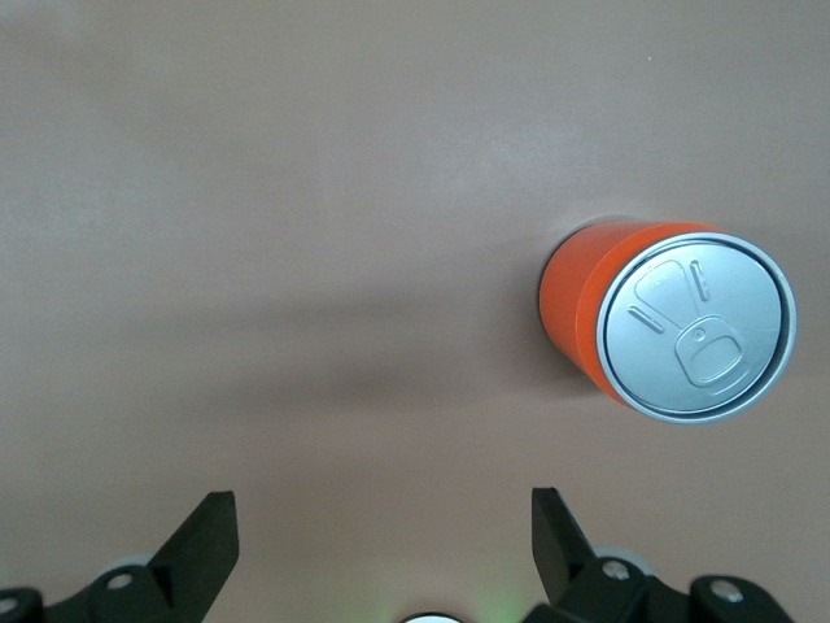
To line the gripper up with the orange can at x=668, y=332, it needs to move 0.223 metres to the right.
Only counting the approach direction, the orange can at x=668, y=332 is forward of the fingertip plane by 0.256 metres.
